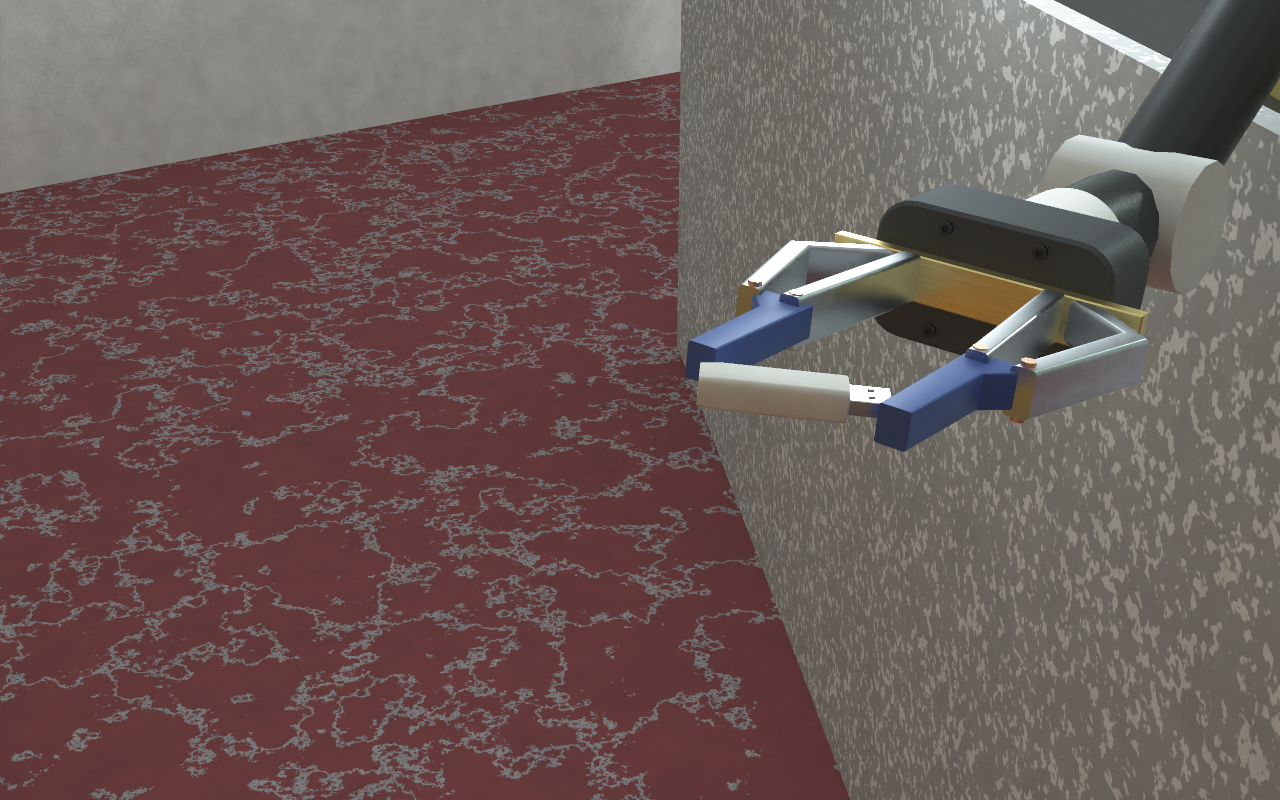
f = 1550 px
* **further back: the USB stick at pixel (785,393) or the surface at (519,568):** the surface at (519,568)
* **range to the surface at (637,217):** 337 cm
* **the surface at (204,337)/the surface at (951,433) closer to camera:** the surface at (951,433)
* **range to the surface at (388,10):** 398 cm
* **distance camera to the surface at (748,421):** 208 cm
